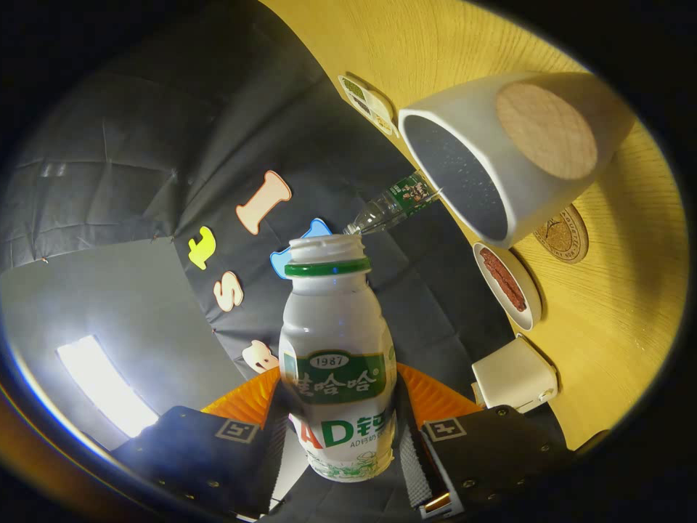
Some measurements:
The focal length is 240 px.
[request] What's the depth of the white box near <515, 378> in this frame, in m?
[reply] 0.285 m.
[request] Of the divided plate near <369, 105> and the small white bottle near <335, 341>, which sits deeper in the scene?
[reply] The divided plate.
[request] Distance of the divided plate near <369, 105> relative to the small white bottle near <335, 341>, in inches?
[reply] 17.6 in.
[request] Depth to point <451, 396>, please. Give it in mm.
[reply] 86 mm.
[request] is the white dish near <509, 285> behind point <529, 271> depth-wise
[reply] Yes.
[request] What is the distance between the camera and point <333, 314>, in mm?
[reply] 95 mm.
